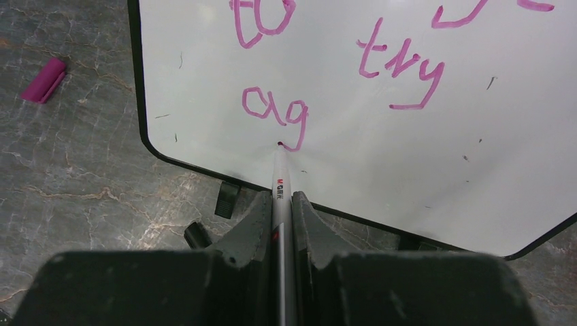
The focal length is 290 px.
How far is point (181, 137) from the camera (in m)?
0.205
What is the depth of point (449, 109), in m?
0.158
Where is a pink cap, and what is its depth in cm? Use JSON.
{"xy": [41, 88], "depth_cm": 23.7}
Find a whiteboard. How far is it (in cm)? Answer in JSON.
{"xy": [423, 88], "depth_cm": 15.4}
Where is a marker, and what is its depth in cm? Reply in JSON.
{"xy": [283, 285], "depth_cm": 8.8}
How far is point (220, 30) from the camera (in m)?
0.155
